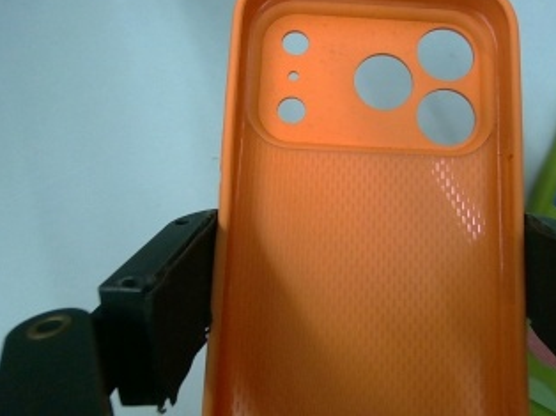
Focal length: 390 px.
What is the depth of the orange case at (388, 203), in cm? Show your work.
True span: about 6.7 cm
Endpoints: (220, 203), (521, 203)
Apparent span = 521 - 220 = 301 px
Depth = focal length * true span / apparent span = 390 * 6.7 / 301 = 8.7 cm
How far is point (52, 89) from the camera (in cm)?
18.9
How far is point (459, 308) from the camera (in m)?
0.086
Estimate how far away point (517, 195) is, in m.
0.086
